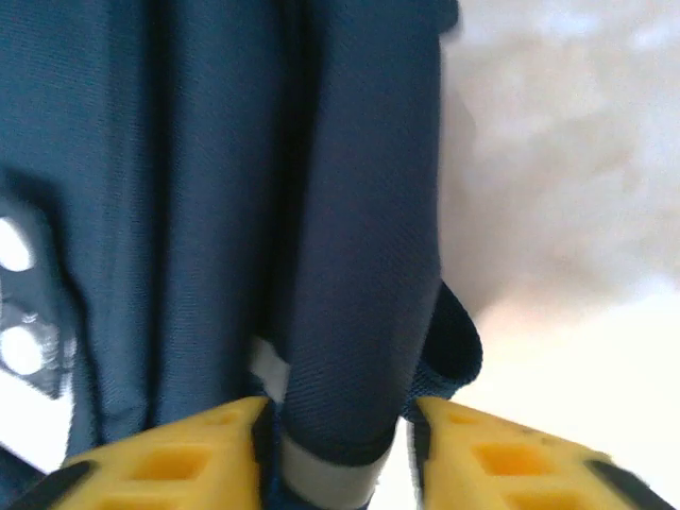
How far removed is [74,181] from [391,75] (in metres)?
0.078

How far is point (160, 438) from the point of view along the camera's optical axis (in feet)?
0.234

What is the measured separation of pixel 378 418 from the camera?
8.0 cm

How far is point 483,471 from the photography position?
0.202ft

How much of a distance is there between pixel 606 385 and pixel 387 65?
0.334 ft

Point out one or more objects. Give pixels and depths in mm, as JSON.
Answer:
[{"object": "navy fabric", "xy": [340, 267], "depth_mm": 78}]

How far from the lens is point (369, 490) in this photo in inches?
3.33

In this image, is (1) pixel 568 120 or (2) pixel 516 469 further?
(1) pixel 568 120

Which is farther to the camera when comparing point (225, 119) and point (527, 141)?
point (527, 141)

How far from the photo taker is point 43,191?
0.342 ft

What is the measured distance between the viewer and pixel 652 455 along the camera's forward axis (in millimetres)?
111

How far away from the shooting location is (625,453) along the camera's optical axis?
0.113 metres

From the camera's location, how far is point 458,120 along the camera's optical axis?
0.119 metres

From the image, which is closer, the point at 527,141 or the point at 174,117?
the point at 174,117

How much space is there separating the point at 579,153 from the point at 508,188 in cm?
2.0

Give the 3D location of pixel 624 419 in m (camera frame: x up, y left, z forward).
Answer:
(-0.043, -0.077, 0.112)

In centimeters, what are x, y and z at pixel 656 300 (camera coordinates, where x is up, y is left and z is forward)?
(-1.1, -8.2, 10.7)

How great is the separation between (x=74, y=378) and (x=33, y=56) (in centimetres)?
8.0
